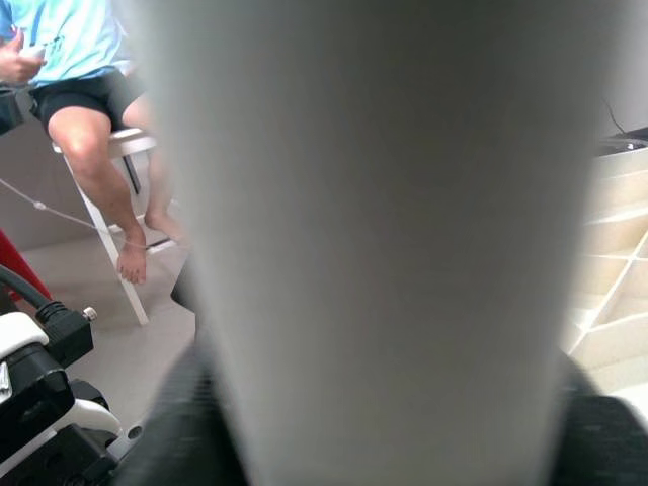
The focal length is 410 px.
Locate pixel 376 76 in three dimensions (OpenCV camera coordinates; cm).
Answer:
(0.6, -1.6, 4.1)

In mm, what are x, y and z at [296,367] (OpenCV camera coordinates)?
(-3, 19, 58)

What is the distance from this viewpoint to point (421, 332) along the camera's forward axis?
0.051 meters

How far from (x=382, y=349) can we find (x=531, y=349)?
21mm

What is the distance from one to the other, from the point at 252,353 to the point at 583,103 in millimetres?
51

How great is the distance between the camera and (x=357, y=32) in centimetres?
4.0

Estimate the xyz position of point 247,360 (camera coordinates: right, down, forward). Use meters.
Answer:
(-0.011, 0.019, 0.061)

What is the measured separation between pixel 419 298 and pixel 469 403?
19 millimetres

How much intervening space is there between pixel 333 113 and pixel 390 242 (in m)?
0.016

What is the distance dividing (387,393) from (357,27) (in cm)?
4.5

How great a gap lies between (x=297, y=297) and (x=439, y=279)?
0.059 feet

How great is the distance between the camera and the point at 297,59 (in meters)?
0.043

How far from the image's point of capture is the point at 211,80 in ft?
0.148

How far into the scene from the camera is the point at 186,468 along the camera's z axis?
5.9 cm

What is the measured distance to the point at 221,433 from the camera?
0.065m

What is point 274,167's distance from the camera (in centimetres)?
4.7

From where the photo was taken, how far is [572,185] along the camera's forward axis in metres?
0.046

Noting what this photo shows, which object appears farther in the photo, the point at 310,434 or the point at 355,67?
the point at 310,434

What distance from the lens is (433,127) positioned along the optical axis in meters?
0.042
